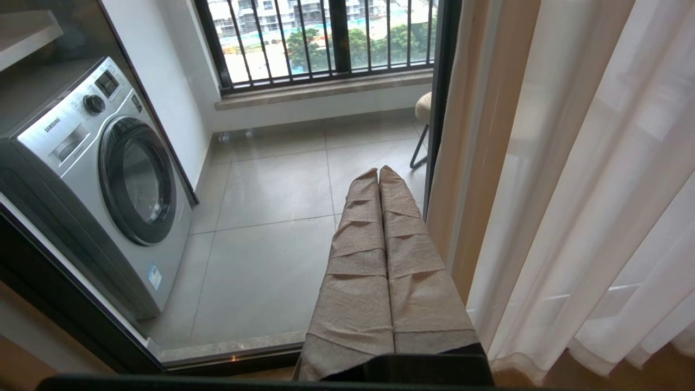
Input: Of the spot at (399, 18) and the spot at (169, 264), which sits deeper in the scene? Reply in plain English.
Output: Depth comparison of the spot at (399, 18) and the spot at (169, 264): the farther is the spot at (399, 18).
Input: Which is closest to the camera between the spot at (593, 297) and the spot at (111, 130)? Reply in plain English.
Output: Out of the spot at (593, 297) and the spot at (111, 130), closest to the camera is the spot at (593, 297).
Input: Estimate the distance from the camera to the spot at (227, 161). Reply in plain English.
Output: The z-distance from the camera to the spot at (227, 161) is 1.99 m.
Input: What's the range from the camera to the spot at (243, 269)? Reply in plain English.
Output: The distance between the camera and the spot at (243, 269) comes out to 1.47 m.
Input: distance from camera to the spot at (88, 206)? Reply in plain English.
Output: From where the picture was taken, the spot at (88, 206) is about 0.99 m away.
